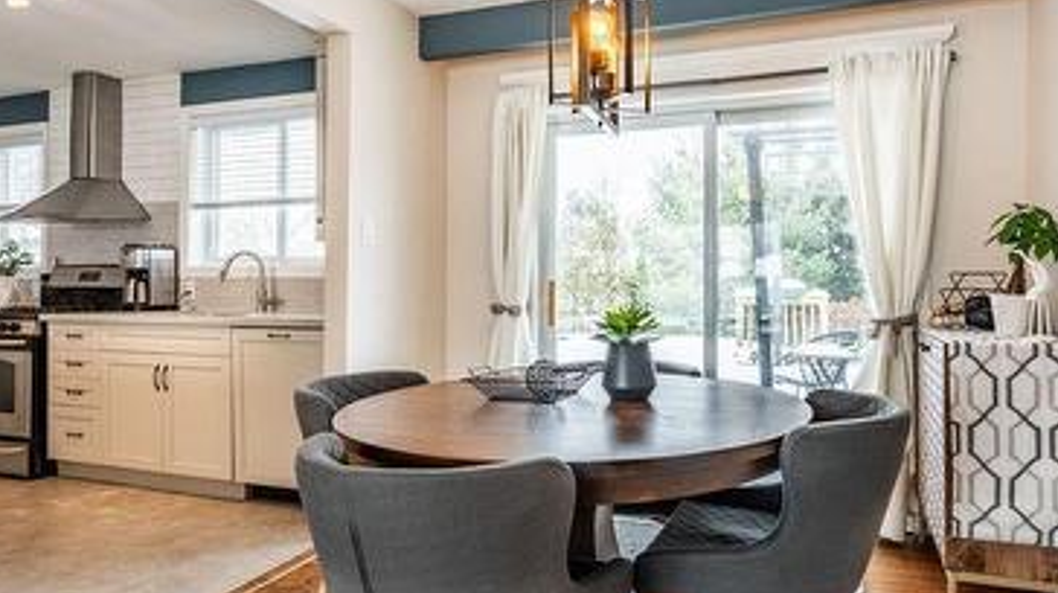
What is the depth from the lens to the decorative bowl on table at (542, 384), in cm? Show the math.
Edge pixels: (467, 376), (599, 373)
Actual size across the view ≈ 37.0 cm
Size in pixels = √((599 − 467)² + (376 − 373)²) = 132 px
Focal length ≈ 710 px
Depth = focal length × actual size ÷ size in pixels = 710 × 37.0 ÷ 132 = 199.0 cm
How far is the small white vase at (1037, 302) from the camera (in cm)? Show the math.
Edge pixels: (1038, 261), (1039, 336)
Actual size across the view ≈ 25.6 cm
Size in pixels = √((1039 − 1038)² + (336 − 261)²) = 75 px
Depth = focal length × actual size ÷ size in pixels = 710 × 25.6 ÷ 75 = 242.3 cm
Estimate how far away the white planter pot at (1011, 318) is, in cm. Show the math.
Edge pixels: (1010, 294), (1010, 337)
Actual size across the view ≈ 14.7 cm
Size in pixels = 337 − 294 = 43 px
Depth = focal length × actual size ÷ size in pixels = 710 × 14.7 ÷ 43 = 242.7 cm
